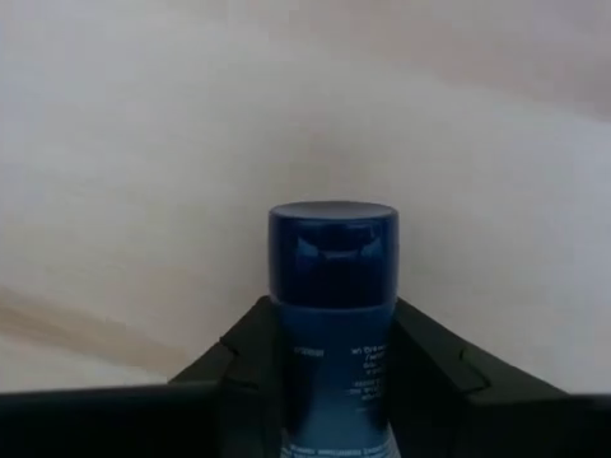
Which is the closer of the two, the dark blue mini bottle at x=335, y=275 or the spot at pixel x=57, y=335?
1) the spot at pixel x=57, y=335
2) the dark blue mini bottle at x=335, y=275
2)
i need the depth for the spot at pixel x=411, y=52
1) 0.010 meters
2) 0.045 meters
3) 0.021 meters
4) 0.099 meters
4)
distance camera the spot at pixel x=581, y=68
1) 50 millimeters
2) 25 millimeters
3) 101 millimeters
3)
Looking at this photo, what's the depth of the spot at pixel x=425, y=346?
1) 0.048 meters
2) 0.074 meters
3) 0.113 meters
2)
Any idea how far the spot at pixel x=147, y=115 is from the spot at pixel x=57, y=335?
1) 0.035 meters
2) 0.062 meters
2)
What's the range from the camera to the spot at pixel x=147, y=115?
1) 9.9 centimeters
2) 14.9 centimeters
1)
